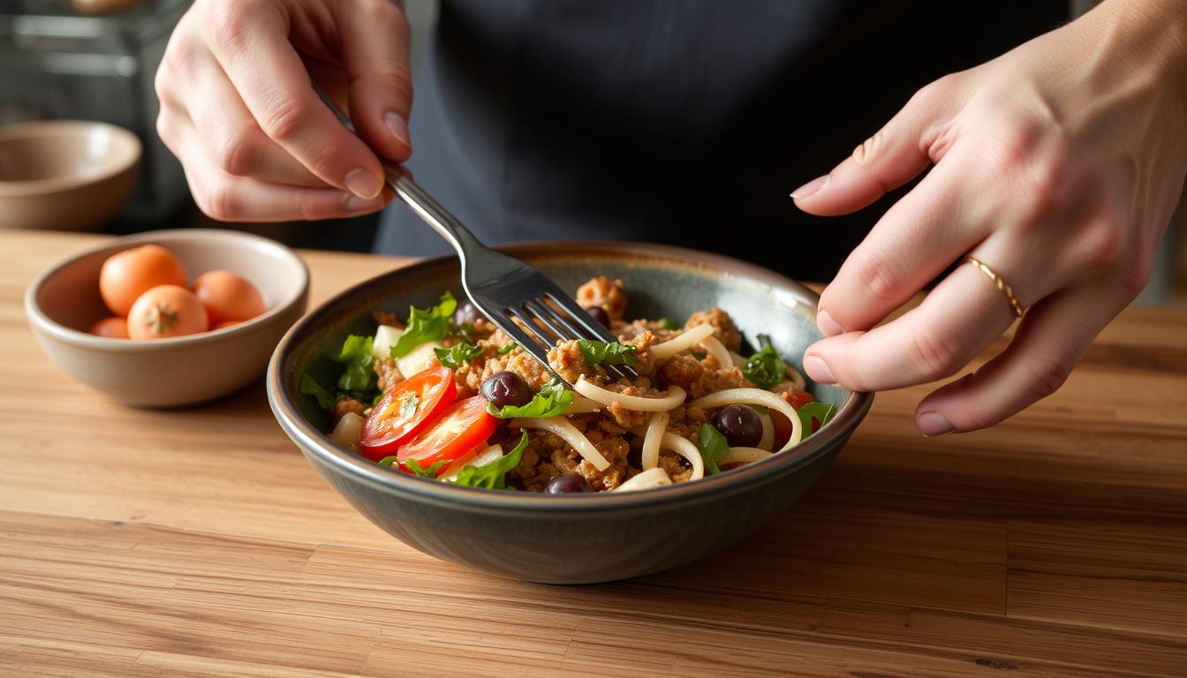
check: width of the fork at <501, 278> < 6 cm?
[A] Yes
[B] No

A

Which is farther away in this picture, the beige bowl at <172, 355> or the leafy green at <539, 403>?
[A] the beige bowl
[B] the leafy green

A

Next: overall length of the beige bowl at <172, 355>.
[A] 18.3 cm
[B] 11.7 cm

B

